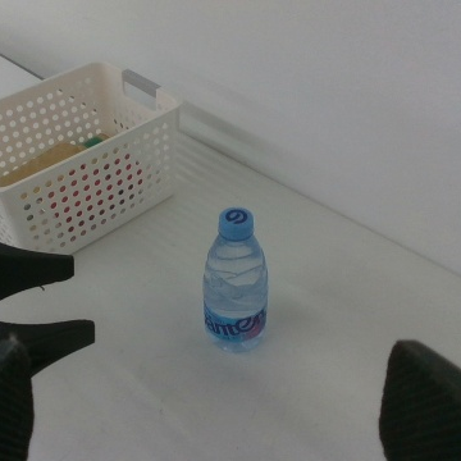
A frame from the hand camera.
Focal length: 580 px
1. Left of the end effector or right of it, where's the bottle at pixel (234, 281)?
Measured against the claw, the bottle at pixel (234, 281) lies right.
2. Would the hand remain short of the bottle at pixel (234, 281) following a 26 centimetres forward move along its axis?
yep
